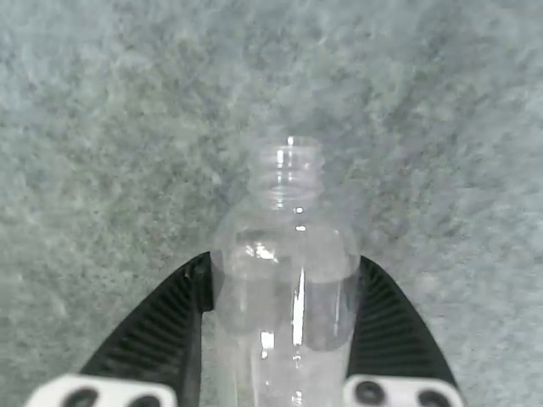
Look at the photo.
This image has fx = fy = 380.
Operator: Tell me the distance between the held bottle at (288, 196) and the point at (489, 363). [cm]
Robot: ~12 centimetres
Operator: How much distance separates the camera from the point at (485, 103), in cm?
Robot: 14 centimetres or so.
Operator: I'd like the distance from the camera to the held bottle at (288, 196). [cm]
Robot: Depth: 12 centimetres.
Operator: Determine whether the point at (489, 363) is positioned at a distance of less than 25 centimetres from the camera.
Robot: Yes.
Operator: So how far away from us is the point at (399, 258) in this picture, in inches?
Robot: The depth is 6 inches.
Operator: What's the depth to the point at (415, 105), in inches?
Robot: Around 5 inches.
